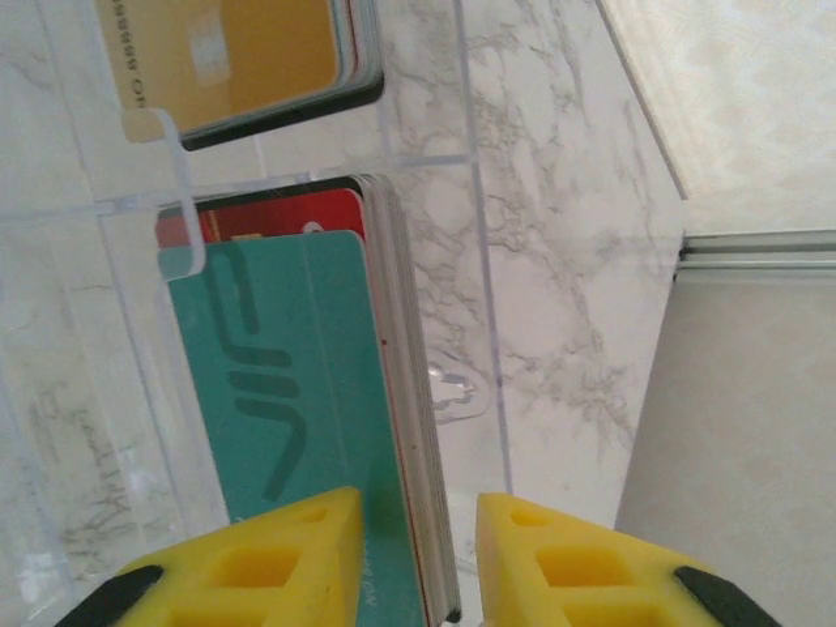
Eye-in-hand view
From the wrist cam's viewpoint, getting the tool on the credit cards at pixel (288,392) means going up.
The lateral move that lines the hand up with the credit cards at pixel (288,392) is 0.9 in to the left.
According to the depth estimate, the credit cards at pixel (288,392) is 3.5 in from the camera.
